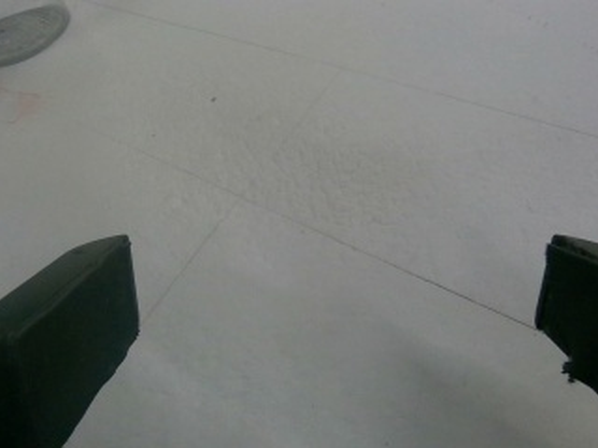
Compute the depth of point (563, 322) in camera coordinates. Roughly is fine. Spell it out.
Nine centimetres.

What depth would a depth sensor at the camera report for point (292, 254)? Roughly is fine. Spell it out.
Sixteen centimetres.

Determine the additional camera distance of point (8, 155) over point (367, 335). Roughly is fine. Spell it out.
Seven centimetres.

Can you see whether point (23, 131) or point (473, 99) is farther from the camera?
Point (23, 131).

